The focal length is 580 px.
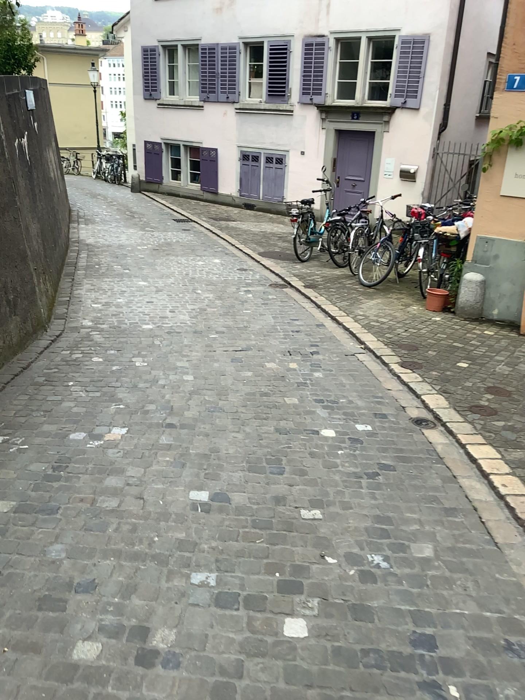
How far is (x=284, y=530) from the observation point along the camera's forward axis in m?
2.62

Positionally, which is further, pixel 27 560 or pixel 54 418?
pixel 54 418

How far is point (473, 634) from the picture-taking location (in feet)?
6.82

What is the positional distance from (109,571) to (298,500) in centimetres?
100

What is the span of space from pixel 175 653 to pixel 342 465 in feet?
5.29

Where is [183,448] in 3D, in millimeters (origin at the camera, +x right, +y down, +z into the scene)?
(-445, 604, 3309)

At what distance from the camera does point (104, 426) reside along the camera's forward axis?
351 cm

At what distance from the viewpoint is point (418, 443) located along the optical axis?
3.62m

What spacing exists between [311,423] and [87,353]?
2.04 meters

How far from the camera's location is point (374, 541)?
2.59 m

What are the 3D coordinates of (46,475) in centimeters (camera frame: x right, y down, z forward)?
(-108, 67, 291)

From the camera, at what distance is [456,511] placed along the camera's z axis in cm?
289

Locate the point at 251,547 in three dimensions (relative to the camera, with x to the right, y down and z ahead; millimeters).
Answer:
(-42, 873, 2482)

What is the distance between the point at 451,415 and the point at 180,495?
6.87 feet

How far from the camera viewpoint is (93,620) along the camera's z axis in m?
1.99

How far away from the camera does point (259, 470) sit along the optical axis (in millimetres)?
3139

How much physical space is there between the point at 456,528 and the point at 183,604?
4.49 feet

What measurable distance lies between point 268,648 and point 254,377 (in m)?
2.67

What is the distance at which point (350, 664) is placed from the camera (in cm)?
190
